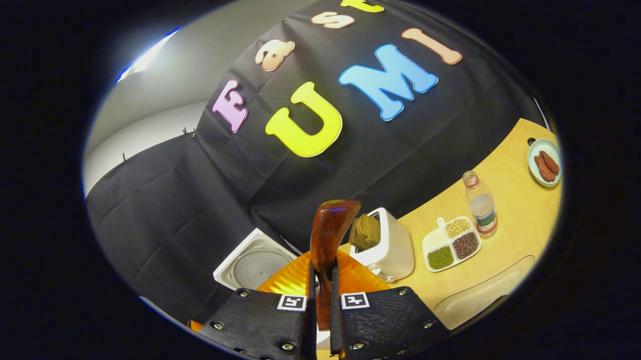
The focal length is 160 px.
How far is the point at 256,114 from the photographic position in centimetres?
70.2

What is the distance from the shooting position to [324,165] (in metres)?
0.72

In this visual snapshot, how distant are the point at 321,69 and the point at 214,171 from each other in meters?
1.02

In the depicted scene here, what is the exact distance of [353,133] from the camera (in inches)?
24.40

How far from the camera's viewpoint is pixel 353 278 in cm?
8.8

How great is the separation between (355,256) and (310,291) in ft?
1.17

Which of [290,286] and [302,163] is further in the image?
[302,163]

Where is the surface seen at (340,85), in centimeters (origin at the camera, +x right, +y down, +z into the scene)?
(7.9, -45.5, 54.3)

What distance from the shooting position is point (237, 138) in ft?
2.60

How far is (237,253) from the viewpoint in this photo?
0.32 metres

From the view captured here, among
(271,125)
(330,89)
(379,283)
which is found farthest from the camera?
(271,125)

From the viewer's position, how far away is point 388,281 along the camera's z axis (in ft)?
1.13

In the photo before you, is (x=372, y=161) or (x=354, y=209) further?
(x=372, y=161)

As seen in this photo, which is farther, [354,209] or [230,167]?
[230,167]

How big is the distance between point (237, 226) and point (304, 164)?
0.67 m

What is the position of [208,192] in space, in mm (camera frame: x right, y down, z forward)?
(-785, 76, 907)

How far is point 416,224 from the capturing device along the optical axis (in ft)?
1.62

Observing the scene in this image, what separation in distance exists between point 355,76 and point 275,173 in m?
0.65

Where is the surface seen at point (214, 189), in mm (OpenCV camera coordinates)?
(-767, 54, 960)

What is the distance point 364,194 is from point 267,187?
516 mm

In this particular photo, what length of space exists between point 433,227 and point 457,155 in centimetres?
36.6

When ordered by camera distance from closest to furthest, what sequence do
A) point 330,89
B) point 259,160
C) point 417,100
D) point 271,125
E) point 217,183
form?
point 417,100 → point 330,89 → point 271,125 → point 259,160 → point 217,183

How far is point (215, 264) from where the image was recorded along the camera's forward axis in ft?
2.53
